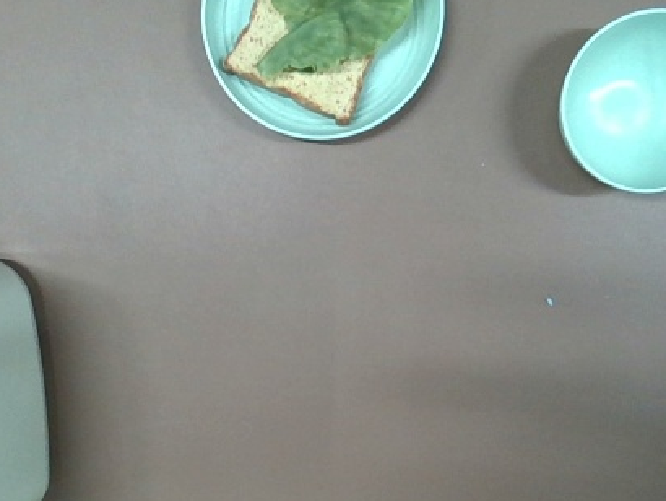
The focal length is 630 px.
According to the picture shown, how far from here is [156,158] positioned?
0.566m

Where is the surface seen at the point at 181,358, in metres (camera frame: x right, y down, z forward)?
(-0.142, 0.101, 0.577)

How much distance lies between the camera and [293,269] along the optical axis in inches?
22.34

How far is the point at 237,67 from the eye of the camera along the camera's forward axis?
53.0cm

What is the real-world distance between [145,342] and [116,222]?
114 mm

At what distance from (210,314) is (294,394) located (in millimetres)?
107

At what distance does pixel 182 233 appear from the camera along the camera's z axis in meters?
0.570

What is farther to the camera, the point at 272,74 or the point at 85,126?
the point at 85,126

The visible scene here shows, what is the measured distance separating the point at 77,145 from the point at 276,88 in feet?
0.628

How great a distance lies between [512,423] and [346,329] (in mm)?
174

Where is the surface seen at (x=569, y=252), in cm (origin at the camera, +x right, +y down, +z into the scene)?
(20.5, 0.3, 55.6)

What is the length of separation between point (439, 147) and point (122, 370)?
353 mm

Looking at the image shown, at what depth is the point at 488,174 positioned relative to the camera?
555mm

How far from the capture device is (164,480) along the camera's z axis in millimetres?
585

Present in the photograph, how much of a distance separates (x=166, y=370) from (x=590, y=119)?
42.9cm

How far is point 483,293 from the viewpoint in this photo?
1.842ft

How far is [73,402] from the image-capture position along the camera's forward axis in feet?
1.917

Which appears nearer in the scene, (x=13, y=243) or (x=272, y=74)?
(x=272, y=74)

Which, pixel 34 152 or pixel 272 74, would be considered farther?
pixel 34 152

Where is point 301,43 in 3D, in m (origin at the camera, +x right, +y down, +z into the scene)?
(-0.026, -0.163, 0.513)

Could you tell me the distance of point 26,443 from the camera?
52.9 cm
